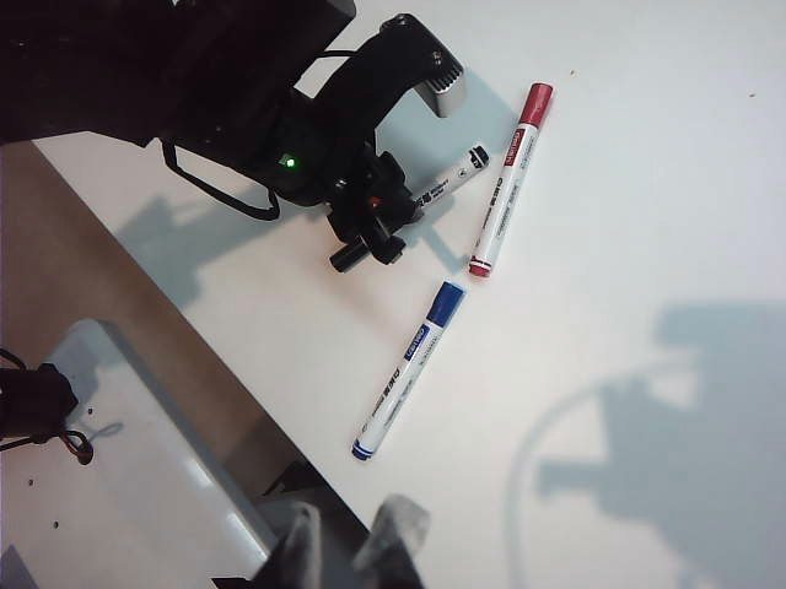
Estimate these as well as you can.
### Along the gripper's pointing direction, how far is the fingertip plane from the blue marker at pixel <448, 297>? Answer in inches.
11.0 inches

### Fingertips to the red-ended white marker at pixel <517, 160>, what's the distance? Answer in inches.
13.5 inches

### The blue marker at pixel <448, 297> is on the left or the right of the end effector?
Right

